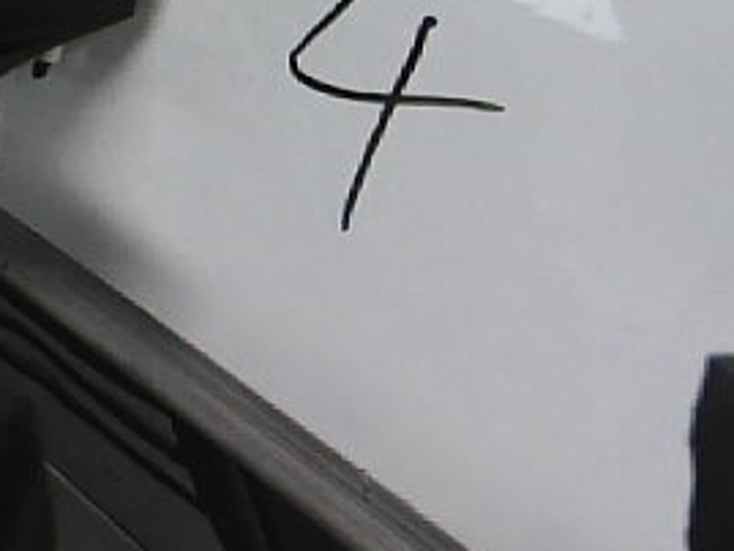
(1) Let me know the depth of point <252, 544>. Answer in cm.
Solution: ~69.0 centimeters
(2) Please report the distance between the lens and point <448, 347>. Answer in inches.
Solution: ~13.9 inches
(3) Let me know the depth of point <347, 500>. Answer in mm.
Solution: ~375 millimeters
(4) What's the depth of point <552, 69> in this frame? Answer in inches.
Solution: ~12.8 inches
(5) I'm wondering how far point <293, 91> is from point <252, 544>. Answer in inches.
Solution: ~14.2 inches
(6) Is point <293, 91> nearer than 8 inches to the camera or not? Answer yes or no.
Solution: No
